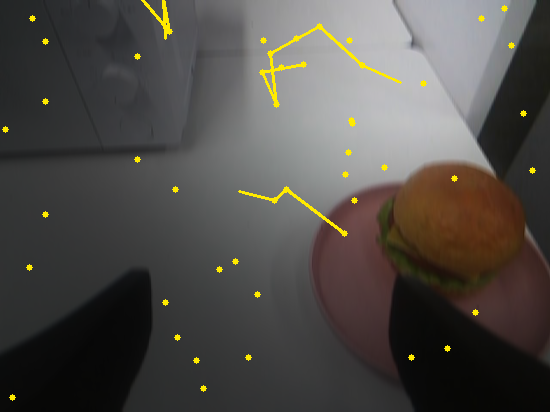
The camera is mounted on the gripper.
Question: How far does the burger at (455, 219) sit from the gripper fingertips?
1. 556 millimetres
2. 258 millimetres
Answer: 2

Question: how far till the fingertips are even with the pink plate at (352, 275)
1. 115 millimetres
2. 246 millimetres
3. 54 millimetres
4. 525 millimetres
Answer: 2

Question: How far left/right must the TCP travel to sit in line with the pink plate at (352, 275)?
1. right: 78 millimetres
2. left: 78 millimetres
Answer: 1

